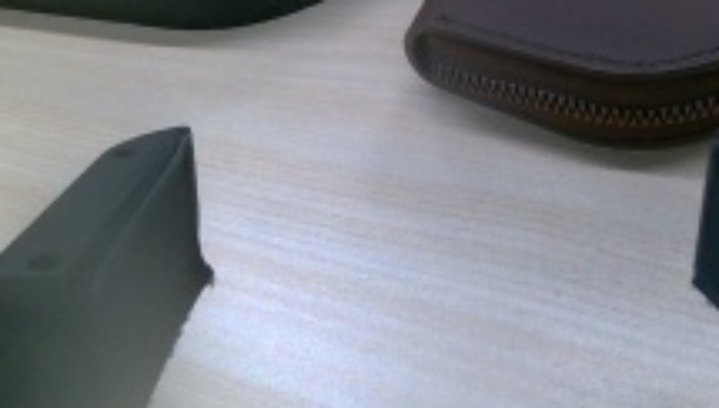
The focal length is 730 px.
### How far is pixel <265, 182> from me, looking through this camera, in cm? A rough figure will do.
19 cm

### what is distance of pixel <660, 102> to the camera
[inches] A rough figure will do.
6 in

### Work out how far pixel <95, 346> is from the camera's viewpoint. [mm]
71 mm

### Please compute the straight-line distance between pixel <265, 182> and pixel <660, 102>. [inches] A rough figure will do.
4 in

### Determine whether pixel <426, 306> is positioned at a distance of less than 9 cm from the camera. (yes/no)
no

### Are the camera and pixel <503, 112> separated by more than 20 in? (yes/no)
no

